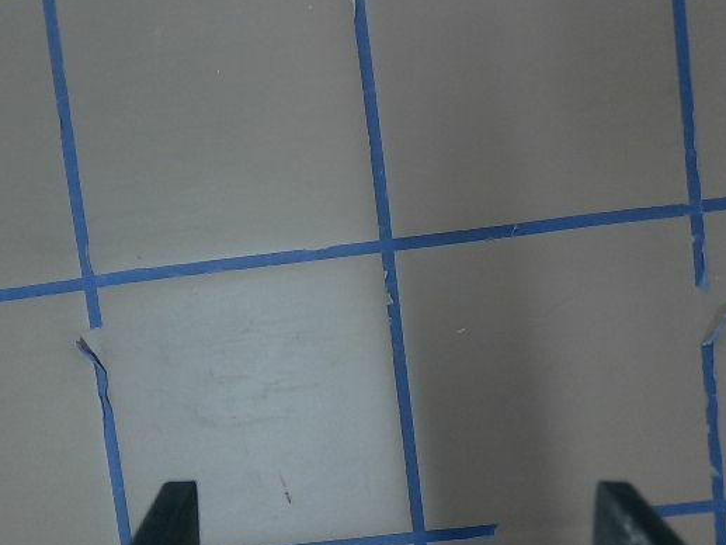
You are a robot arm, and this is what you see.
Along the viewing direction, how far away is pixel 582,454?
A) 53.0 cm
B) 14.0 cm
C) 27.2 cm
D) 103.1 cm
A
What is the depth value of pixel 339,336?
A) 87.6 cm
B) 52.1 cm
B
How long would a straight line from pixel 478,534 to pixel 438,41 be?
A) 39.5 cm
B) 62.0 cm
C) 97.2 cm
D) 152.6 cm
A
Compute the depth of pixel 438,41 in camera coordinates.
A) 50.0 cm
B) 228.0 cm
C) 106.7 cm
A
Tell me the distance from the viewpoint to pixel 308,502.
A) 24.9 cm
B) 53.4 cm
B
